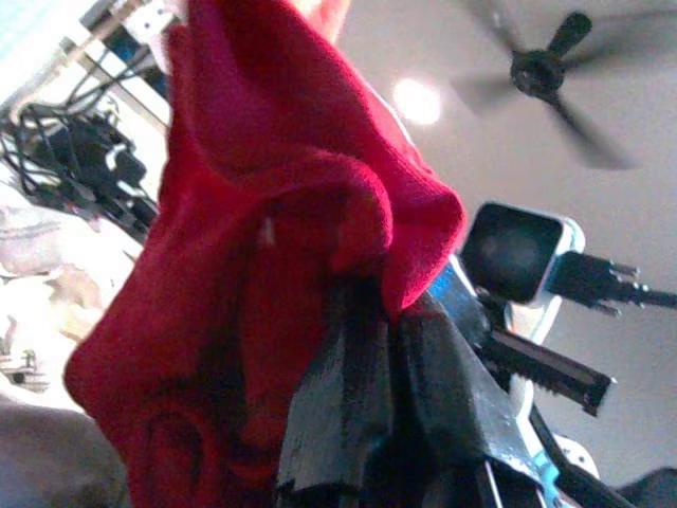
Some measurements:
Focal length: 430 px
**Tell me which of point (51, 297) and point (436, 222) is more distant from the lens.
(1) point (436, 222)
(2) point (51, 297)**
2

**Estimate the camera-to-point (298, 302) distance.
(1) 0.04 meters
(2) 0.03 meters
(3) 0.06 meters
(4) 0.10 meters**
4

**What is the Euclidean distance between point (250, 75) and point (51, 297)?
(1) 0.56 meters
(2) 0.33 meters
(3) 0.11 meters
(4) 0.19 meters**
2

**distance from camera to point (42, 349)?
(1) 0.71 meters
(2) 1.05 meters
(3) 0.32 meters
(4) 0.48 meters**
3

